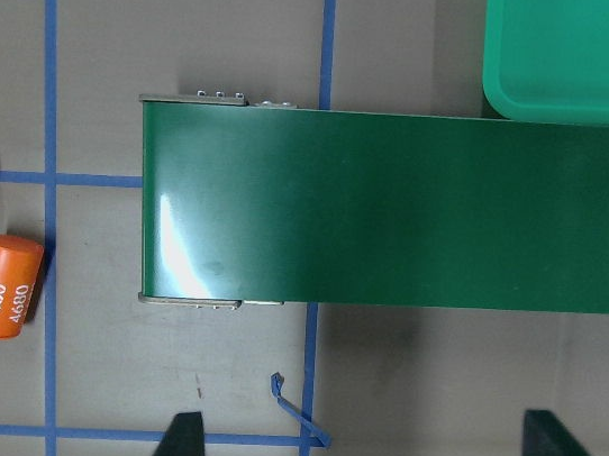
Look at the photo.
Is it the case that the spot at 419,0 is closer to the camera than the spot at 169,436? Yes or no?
No.
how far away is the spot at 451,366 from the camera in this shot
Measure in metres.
0.488
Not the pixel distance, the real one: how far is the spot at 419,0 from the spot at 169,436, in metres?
0.429
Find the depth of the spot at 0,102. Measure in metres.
0.466
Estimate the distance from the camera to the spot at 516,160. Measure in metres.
0.391
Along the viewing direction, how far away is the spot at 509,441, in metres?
0.496
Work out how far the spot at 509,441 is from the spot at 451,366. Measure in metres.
0.097
